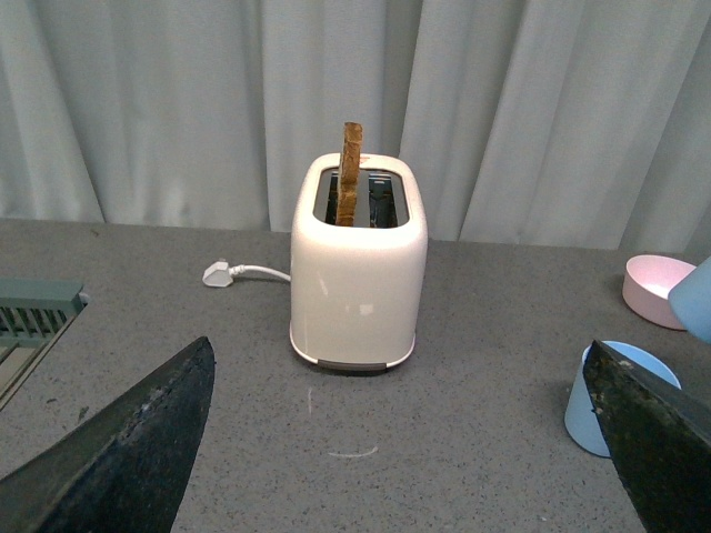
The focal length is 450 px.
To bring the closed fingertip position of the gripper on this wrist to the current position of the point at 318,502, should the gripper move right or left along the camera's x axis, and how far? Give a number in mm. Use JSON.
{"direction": "left", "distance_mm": 39}

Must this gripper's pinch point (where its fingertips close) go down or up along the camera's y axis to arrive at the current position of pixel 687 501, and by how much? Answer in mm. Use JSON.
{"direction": "down", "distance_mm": 19}

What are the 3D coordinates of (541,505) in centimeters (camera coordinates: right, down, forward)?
(15.1, 18.8, 35.5)

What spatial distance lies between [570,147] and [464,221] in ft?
0.587

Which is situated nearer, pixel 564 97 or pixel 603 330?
pixel 603 330

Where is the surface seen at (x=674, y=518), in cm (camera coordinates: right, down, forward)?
(5.4, 4.1, 7.4)

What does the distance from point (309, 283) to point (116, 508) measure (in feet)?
1.109

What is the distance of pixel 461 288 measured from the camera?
0.611 metres

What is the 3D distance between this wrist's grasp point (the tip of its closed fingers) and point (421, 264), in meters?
0.307

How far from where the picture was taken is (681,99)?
600 mm

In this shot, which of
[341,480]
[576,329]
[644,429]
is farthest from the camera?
[576,329]

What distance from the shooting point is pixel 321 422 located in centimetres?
41.1

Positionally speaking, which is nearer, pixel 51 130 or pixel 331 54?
pixel 331 54

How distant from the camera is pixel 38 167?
64.0cm

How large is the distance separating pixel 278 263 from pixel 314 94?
0.767 ft

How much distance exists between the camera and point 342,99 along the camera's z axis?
585 mm

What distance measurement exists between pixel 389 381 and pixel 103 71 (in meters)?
0.545

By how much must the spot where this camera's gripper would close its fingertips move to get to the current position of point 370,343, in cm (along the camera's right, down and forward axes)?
(0.5, 5.0, 33.1)

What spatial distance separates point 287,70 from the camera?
56.8 cm

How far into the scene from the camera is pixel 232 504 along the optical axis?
341mm

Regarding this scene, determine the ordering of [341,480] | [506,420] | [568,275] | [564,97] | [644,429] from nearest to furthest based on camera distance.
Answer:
[644,429] < [341,480] < [506,420] < [564,97] < [568,275]

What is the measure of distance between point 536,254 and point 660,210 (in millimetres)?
205

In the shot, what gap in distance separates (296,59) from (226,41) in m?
0.091

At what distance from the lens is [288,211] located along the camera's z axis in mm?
686

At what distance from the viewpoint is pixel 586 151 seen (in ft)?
2.055

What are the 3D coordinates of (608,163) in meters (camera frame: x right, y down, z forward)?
(0.366, -0.158, 0.636)

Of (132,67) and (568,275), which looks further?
(568,275)
